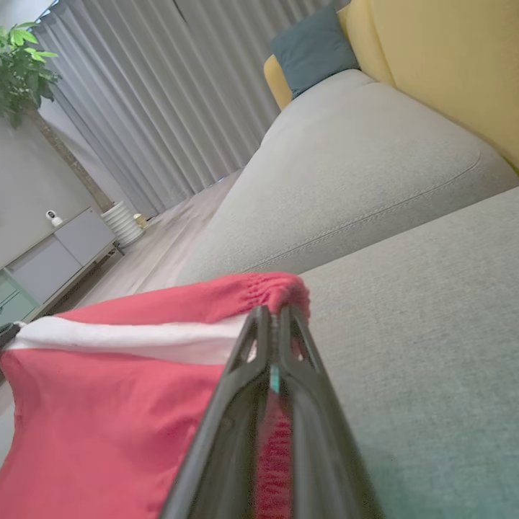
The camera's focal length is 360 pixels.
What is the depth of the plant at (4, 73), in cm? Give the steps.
Physical span ≈ 69.3 cm
Edges: (1, 116), (8, 29)
Span in pixels = √((8 - 1)² + (116 - 29)²) = 87 px
Distance = focal length · physical span / span in pixels = 360 · 69.3 / 87 = 286.8 cm
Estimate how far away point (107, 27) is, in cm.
309.6
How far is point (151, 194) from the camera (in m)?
3.897
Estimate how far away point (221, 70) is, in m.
3.177
